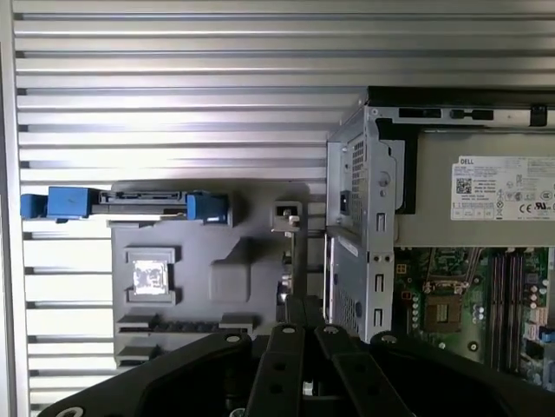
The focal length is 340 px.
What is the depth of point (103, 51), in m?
0.371
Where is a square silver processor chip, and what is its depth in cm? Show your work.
Location: (149, 273)
Opposite edges: (133, 278), (167, 276)
Size in the image = sqrt((167 - 133)^2 + (278 - 276)^2) = 34 px
Actual size: about 3.6 cm
Distance = focal length * actual size / size in the image = 340 * 3.6 / 34 = 36.0 cm
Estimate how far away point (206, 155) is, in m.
0.378
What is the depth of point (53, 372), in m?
0.390
